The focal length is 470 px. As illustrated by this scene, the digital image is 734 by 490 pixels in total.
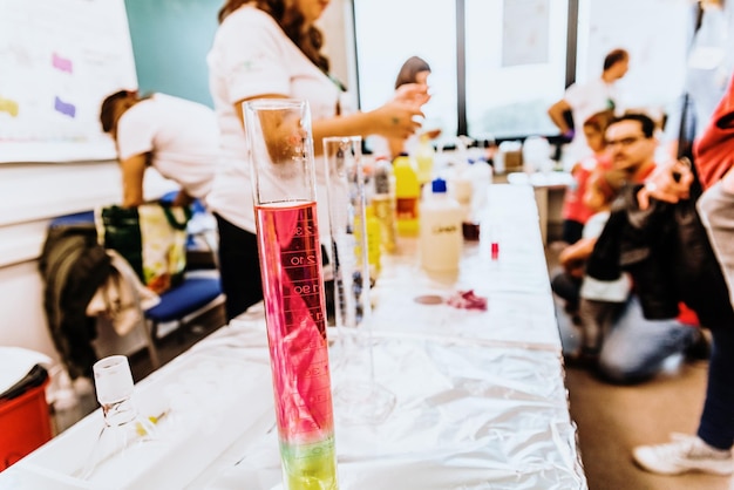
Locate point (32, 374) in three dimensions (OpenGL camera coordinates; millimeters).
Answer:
(-741, -287, -1032)

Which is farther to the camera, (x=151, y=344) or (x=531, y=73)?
(x=531, y=73)

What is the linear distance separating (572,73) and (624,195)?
2.44 metres

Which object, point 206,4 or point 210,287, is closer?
point 210,287

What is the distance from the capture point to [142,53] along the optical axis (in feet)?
6.92

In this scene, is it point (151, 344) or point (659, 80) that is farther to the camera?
point (659, 80)

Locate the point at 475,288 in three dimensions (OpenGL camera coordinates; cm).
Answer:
(23, -9, -99)

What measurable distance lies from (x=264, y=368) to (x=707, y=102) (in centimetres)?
165

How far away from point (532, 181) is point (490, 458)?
3003mm

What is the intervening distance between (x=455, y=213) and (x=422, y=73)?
115 cm

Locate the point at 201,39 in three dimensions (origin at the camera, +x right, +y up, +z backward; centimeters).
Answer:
(-88, 110, -248)

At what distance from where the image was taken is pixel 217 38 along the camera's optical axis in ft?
3.67

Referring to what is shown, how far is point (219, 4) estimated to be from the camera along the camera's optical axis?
8.72 ft

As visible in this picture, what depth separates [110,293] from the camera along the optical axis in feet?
5.67

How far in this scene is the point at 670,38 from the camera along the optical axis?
324cm

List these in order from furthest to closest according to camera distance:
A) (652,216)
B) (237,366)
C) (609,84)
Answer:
(609,84) > (652,216) > (237,366)

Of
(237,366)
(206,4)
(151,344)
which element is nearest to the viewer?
(237,366)

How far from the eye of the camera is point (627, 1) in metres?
3.36

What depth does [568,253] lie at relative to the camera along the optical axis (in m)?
2.48

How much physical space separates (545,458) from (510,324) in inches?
13.3

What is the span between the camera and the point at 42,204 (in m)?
1.68

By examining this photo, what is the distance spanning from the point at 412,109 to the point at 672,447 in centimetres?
136

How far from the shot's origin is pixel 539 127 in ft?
12.5
